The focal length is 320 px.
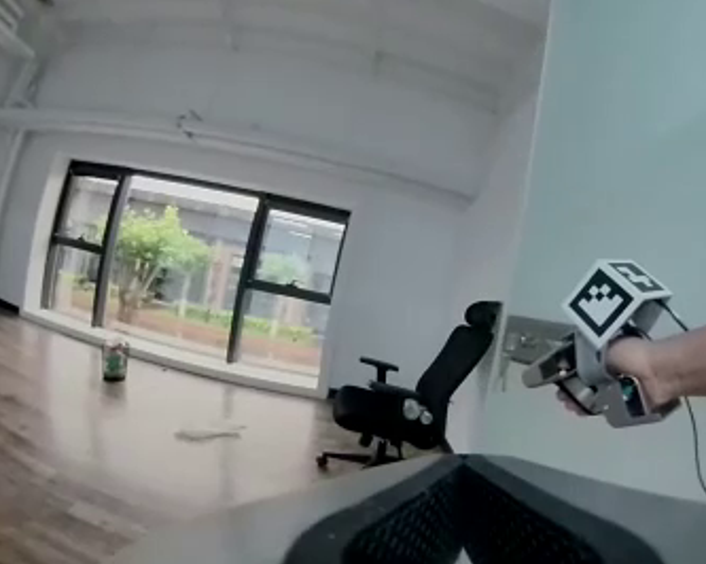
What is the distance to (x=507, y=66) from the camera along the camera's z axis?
94.84 inches

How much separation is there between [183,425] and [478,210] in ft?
8.969

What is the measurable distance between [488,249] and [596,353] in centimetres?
201.3

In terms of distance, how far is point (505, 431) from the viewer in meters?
1.307

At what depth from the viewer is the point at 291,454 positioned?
194.0 centimetres

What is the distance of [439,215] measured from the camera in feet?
9.822

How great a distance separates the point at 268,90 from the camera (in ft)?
9.915

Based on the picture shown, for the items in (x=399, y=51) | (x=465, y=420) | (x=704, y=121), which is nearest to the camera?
(x=704, y=121)

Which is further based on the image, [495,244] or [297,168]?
[297,168]

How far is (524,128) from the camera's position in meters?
1.831

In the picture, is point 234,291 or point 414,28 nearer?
point 414,28

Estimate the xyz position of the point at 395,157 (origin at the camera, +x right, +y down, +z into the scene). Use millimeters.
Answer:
(353, -1162, 2896)

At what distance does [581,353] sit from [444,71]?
11.110ft

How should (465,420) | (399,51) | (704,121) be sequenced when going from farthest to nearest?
1. (399,51)
2. (465,420)
3. (704,121)

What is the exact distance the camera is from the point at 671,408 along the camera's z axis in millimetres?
196

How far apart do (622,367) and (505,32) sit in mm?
2996

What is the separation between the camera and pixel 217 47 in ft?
10.118

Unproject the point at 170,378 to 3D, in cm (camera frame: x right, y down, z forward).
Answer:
(-170.8, 84.6, 288.7)

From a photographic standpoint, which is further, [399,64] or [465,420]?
[399,64]

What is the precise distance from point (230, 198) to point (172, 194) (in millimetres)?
712

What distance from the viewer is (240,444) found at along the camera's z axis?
197.1 centimetres

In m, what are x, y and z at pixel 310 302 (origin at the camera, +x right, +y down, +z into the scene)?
(-0.436, 0.203, 3.374)

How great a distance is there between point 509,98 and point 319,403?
3261 mm
